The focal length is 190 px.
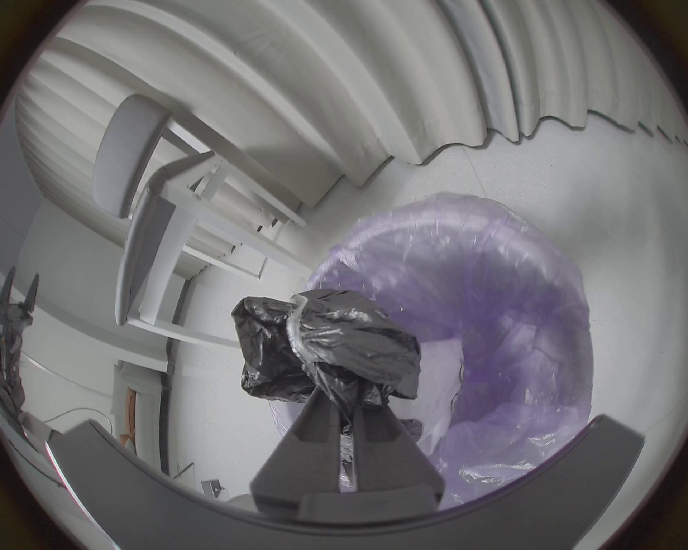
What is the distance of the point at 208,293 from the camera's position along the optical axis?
135.2cm

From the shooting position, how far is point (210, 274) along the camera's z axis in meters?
1.500

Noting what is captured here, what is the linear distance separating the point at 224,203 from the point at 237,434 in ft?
3.296

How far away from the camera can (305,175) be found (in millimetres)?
611

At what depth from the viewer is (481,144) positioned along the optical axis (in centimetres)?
34.3

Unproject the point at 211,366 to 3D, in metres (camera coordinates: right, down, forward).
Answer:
(-0.721, 0.497, 0.817)

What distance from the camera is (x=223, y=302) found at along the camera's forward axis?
1034 mm

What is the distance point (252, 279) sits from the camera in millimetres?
799

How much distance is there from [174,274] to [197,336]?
8.865 feet

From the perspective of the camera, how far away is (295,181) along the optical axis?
0.609 metres

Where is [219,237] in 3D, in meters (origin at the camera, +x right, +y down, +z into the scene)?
(-0.859, -0.262, 1.126)

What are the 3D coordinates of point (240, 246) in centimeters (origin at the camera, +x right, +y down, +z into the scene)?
(-71.6, -19.8, 118.0)

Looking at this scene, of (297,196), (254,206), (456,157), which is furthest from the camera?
(254,206)

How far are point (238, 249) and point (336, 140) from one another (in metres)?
1.047

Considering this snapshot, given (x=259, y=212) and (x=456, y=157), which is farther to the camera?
(x=259, y=212)

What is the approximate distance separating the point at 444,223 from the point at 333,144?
0.487m

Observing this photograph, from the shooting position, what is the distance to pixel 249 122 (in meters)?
0.420

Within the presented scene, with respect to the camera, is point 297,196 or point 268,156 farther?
point 297,196

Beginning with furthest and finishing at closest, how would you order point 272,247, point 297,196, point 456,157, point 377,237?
point 297,196 → point 456,157 → point 272,247 → point 377,237

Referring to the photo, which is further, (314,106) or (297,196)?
(297,196)

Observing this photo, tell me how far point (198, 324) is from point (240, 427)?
114.6cm

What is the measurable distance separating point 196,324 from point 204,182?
1.397 metres

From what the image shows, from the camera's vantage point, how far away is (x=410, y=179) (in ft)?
1.580
